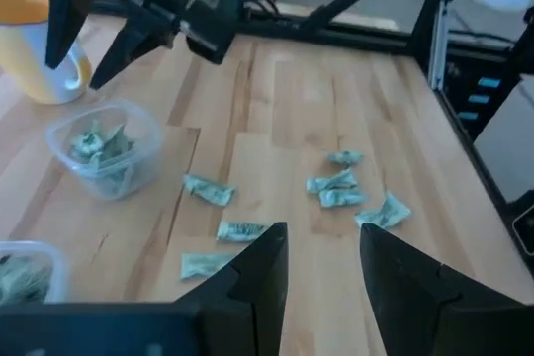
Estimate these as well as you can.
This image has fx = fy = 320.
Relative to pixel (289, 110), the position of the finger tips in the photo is lower.
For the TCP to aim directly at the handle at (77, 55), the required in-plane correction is 0.24 metres left and 0.07 metres up.
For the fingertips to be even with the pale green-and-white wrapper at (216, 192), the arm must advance 0.20 metres.
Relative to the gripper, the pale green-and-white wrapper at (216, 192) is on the left.
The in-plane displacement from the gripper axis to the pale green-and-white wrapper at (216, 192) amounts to 0.09 metres left and 0.07 metres down.
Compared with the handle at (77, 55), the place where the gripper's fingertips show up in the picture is lower.
